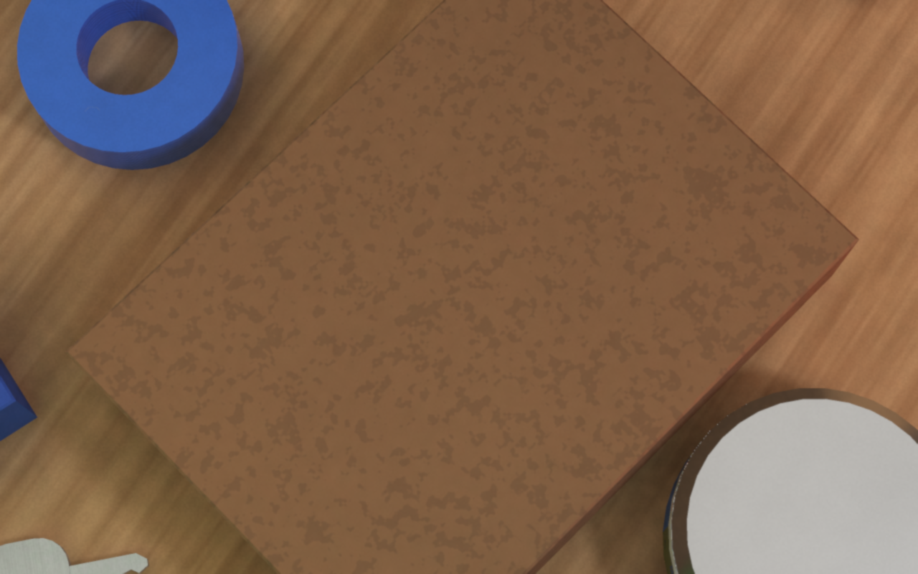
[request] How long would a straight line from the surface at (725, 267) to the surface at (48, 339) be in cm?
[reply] 21.1 cm.
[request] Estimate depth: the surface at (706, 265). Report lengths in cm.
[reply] 56.8 cm.
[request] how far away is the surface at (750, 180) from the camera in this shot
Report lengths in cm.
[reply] 57.4 cm.
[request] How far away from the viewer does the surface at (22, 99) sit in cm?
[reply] 63.1 cm.
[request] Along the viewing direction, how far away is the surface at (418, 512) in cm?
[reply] 55.2 cm.
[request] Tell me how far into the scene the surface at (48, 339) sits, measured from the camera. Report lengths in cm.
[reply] 61.3 cm.
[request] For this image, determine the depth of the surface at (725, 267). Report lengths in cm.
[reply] 56.8 cm.
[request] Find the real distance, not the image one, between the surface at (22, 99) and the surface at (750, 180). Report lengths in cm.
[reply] 23.5 cm.
